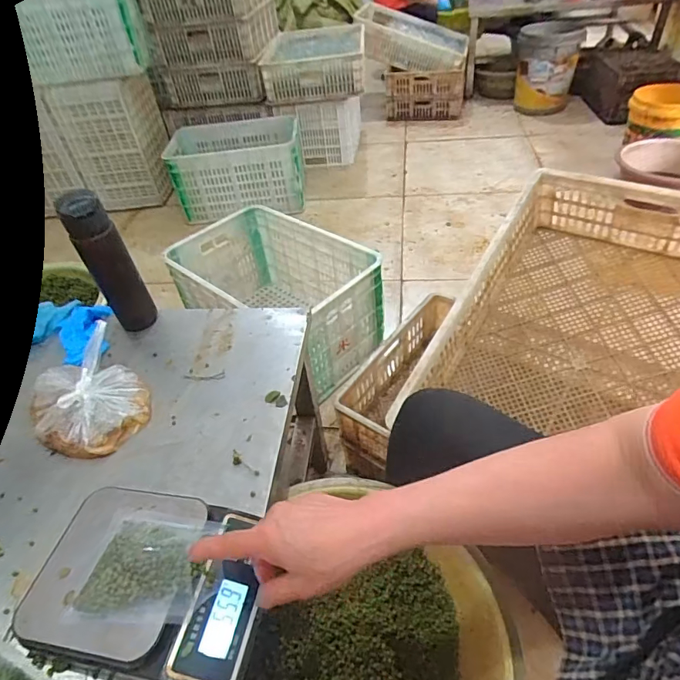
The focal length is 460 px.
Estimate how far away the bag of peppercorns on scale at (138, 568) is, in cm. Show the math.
Endpoints: (76, 593), (212, 592)
Actual size ≈ 12.4 cm
Apparent size = √((212 - 76)² + (593 - 592)²) = 136 px
Distance from the camera = focal length × actual size / apparent size = 460 × 12.4 / 136 = 41.9 cm
